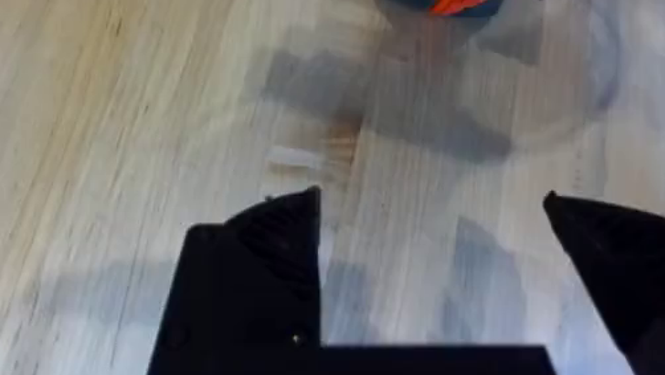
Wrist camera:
Prompt: Which is the more faraway one, point (509, 233) or point (664, 102)?
A) point (509, 233) B) point (664, 102)
Response: B)

Prompt: How far apart are point (664, 102) and point (468, 60) in real space, point to point?
A) 8 inches B) 6 inches
Response: B)

Prompt: Quick one: depth of point (153, 214)?
A) 6 inches B) 10 inches
Response: B)

Prompt: how far away is point (154, 297) from the camera in this shot
A) 9 inches B) 2 inches C) 4 inches D) 1 inch
Response: A)

Prompt: Depth reading at point (195, 92)?
A) 7 inches B) 25 inches C) 16 inches D) 10 inches
Response: D)

Prompt: Work out which of point (61, 196) and point (468, 60) is closer to the camera.
A) point (468, 60) B) point (61, 196)
Response: B)

